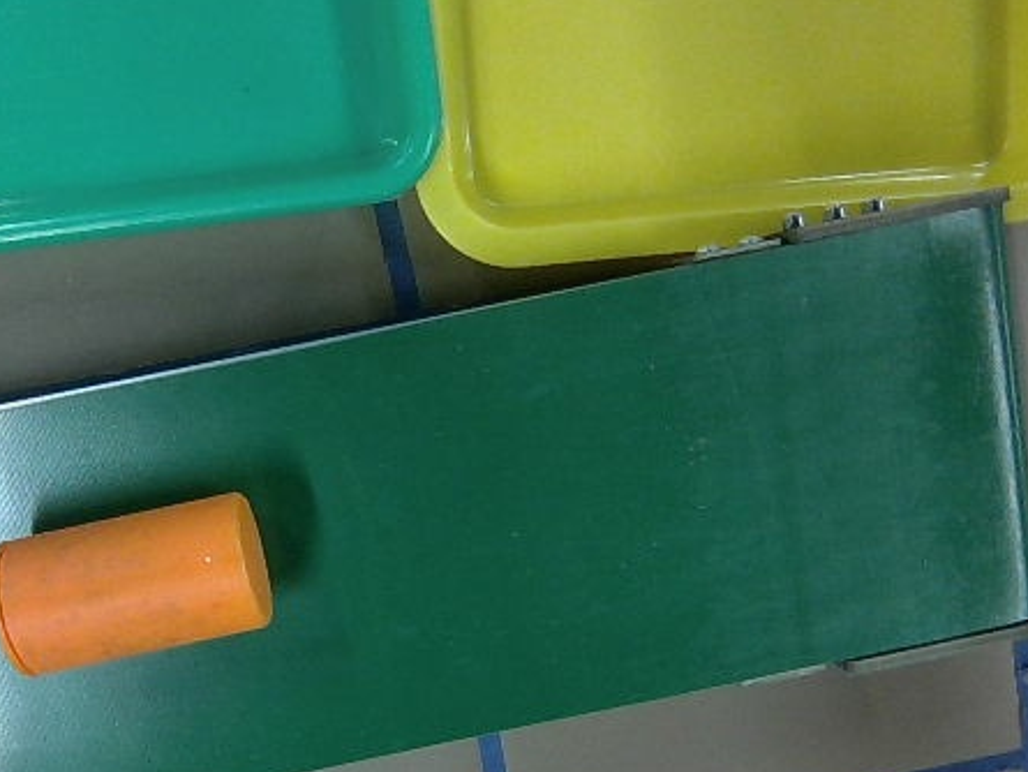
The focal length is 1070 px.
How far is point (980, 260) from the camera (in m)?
0.37
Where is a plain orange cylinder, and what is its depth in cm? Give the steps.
Pixel: (162, 579)
Edges: (113, 518), (142, 653)
Span in the image = sqrt((142 - 113)^2 + (653 - 518)^2) = 138 px
Physical span ≈ 4.5 cm
Depth = focal length * physical span / span in the image = 1070 * 4.5 / 138 = 34.9 cm
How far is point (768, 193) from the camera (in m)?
0.42
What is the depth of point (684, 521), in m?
0.38
